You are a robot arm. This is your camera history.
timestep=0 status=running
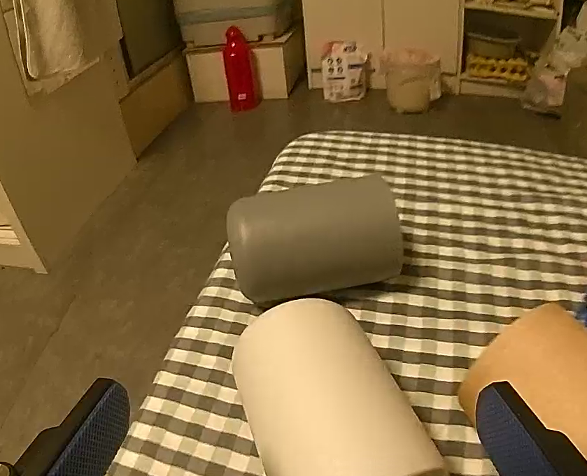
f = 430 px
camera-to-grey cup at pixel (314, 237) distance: 247 mm
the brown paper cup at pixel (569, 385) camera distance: 133 mm
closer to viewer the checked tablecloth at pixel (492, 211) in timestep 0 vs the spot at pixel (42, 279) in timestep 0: the checked tablecloth at pixel (492, 211) in timestep 0
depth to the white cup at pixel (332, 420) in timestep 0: 147 mm
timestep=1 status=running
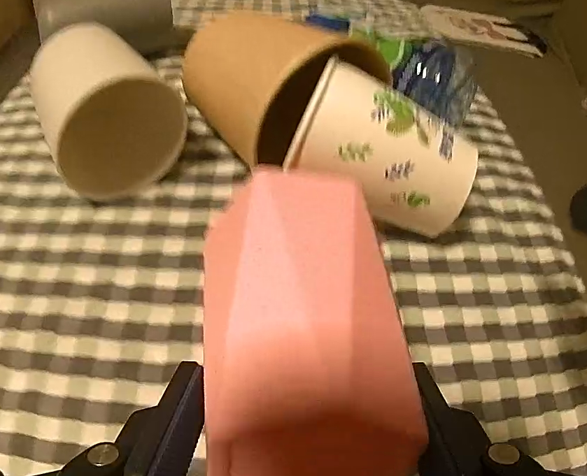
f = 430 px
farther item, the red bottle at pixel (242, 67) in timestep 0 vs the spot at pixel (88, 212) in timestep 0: the red bottle at pixel (242, 67) in timestep 0
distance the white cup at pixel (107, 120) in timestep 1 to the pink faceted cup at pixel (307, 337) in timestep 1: 151 mm
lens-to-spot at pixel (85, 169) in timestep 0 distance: 1261 mm
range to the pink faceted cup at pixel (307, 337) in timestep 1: 91 mm
